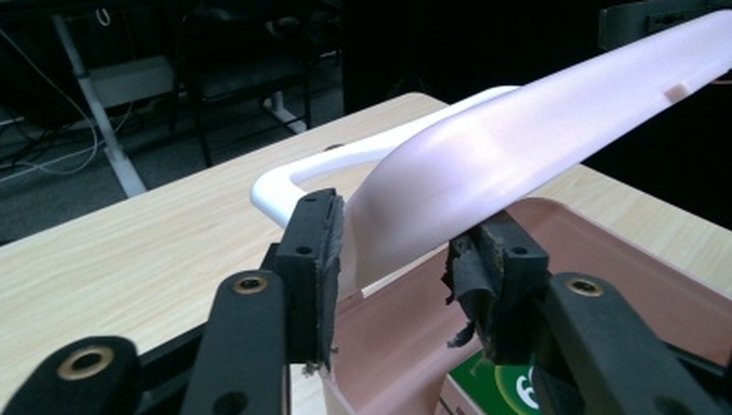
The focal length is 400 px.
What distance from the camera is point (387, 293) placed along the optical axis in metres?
0.245

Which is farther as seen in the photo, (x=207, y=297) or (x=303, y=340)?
(x=207, y=297)

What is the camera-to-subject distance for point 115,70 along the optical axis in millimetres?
1440

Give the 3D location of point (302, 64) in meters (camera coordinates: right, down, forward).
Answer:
(-0.223, -0.495, 1.367)

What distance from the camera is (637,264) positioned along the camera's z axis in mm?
266

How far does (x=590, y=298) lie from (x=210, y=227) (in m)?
0.444

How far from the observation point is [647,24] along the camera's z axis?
21.9 cm

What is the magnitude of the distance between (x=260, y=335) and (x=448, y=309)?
271mm

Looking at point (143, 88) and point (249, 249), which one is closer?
point (249, 249)

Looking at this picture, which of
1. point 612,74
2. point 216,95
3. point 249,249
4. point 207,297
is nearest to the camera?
point 612,74

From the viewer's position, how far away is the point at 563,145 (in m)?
0.097

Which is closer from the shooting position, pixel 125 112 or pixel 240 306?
pixel 240 306

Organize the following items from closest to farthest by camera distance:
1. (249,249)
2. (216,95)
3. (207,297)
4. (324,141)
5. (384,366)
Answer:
(384,366), (207,297), (249,249), (324,141), (216,95)

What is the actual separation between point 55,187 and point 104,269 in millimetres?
1420

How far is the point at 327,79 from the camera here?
7.641 feet

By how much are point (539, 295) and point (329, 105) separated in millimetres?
2079

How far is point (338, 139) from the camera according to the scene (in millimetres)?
611

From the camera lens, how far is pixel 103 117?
4.736 ft

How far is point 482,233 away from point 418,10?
1296 mm

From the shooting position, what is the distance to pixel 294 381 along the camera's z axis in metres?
0.319

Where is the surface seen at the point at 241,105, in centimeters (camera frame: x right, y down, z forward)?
(-64.4, -53.0, 203.7)

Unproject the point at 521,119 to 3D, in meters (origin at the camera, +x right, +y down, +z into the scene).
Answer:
(0.038, -0.021, 0.097)

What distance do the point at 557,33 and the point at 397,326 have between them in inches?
37.61
